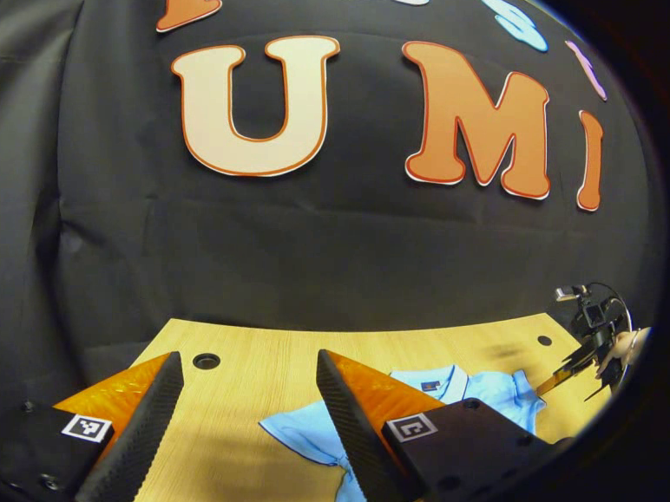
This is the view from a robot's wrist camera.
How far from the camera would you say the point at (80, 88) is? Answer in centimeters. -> ~29.0 centimeters
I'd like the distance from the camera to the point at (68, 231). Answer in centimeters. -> ~37.5 centimeters
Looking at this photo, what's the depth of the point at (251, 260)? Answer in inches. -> ~21.6 inches
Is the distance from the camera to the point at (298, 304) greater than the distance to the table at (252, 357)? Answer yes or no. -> Yes
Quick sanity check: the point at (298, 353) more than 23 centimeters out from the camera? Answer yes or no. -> Yes
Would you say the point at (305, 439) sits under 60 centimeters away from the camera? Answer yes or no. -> Yes
